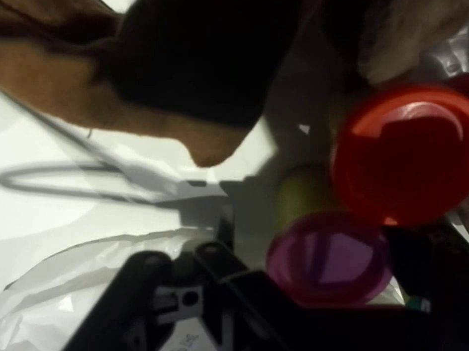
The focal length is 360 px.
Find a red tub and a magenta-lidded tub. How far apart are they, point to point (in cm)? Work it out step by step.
Red tub: at (409, 158), depth ≈ 11.5 cm
Magenta-lidded tub: at (329, 261), depth ≈ 13.4 cm
Difference in the image plane ≈ 4.2 cm
Depth difference = 13.4 - 11.5 = 1.9 cm
Total distance = sqrt(difference in the image plane^2 + depth difference^2) = sqrt(4.2^2 + 1.9^2) = 4.6 cm
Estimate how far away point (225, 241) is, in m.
0.13
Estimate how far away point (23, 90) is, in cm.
11.8
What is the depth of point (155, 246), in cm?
20.3
